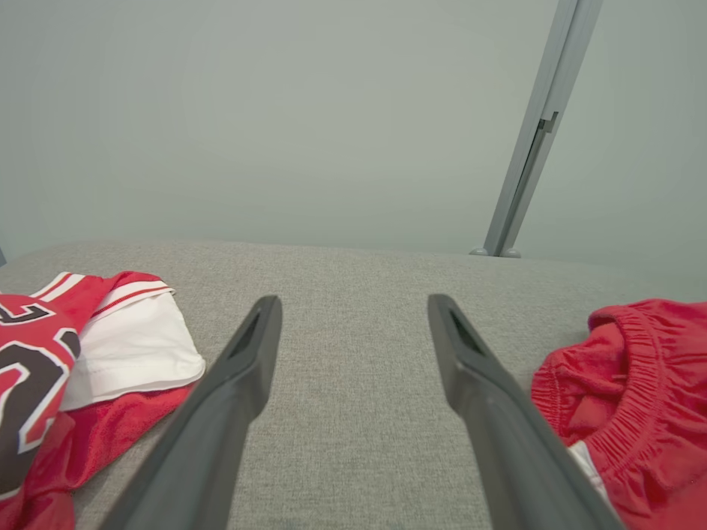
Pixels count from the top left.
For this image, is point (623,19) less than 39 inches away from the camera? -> Yes
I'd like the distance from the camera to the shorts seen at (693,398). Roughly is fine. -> Around 7 inches
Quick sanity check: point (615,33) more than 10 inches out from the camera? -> Yes
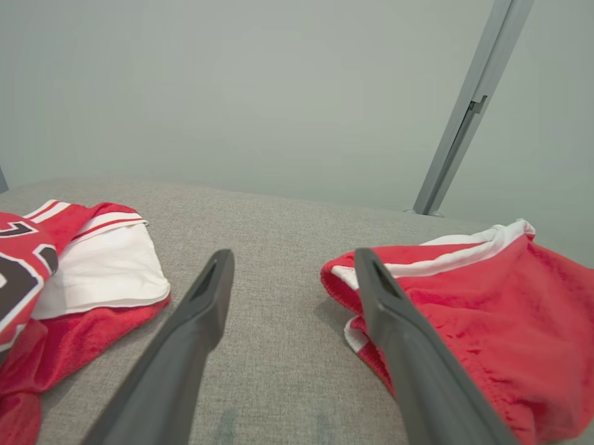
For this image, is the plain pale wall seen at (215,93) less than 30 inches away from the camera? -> Yes
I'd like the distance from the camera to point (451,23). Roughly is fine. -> Around 21 inches
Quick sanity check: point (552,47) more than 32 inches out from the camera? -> No
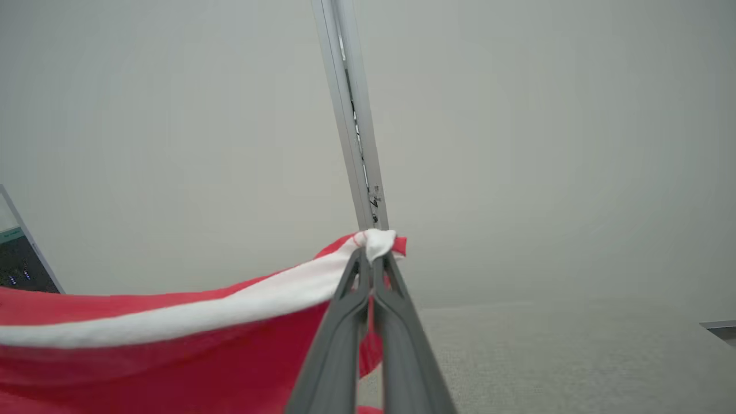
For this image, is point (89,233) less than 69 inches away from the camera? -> Yes
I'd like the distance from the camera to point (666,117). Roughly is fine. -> Around 19 inches
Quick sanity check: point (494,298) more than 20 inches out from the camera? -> Yes
